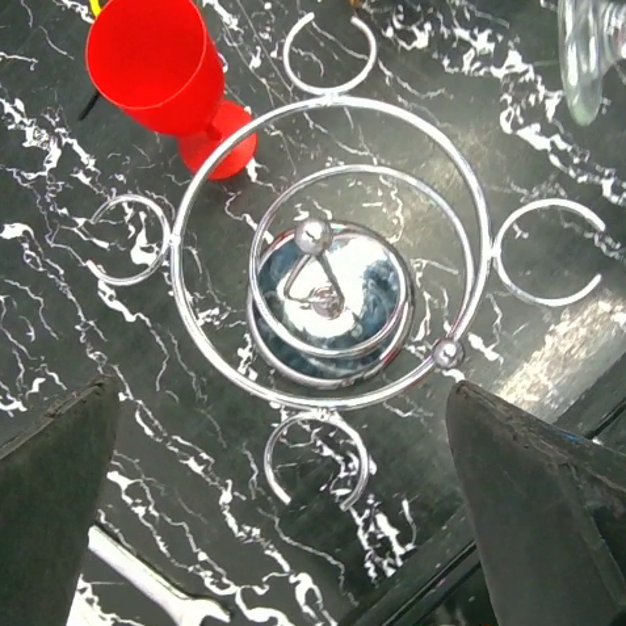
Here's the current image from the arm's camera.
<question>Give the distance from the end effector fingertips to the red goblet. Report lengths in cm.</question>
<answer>35.2 cm</answer>
